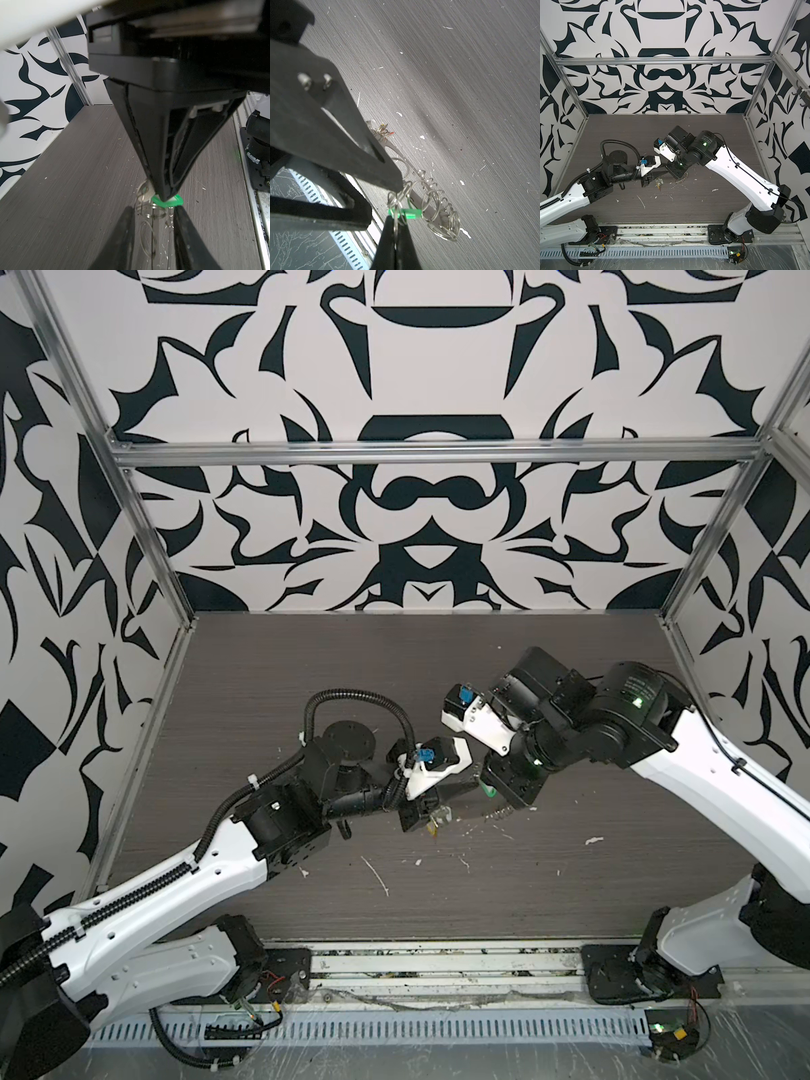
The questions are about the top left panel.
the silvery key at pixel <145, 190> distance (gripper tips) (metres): 0.014
